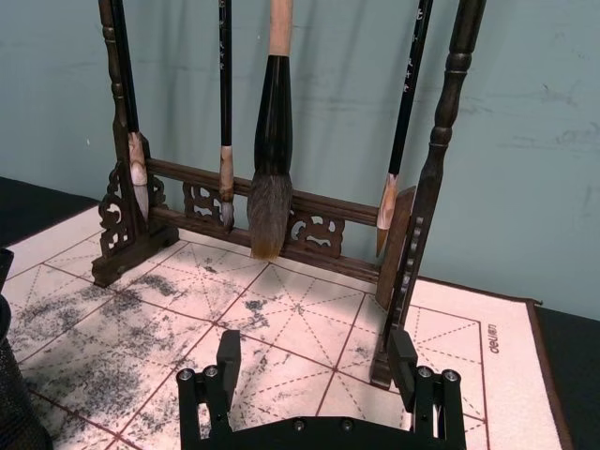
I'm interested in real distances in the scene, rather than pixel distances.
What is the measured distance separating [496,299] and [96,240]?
1.325ft

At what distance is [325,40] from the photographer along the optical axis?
321 mm

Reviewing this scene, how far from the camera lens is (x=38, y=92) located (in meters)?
0.452

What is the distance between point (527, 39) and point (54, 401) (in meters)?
0.409

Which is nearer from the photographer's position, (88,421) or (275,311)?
(88,421)

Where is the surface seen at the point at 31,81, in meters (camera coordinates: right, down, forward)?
(-0.327, -0.177, 0.449)

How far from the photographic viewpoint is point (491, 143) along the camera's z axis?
12.22 inches

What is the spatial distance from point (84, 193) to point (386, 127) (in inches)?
15.70

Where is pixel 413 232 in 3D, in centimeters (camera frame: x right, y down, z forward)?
(7.4, 0.4, 23.6)

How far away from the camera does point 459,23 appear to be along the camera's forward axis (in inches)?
7.42

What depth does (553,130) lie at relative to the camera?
0.959ft

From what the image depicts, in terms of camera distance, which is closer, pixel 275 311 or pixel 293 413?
pixel 293 413

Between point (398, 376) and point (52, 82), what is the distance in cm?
50.2

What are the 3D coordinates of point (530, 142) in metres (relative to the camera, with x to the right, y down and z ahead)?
(0.191, -0.068, 0.301)

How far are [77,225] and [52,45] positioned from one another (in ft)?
0.684

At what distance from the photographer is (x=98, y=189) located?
0.479 m

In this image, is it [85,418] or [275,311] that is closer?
[85,418]

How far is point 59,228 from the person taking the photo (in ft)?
1.341

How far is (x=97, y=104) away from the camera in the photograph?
430mm

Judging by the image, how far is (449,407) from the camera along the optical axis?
0.402ft

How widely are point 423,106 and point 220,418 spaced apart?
0.290 metres
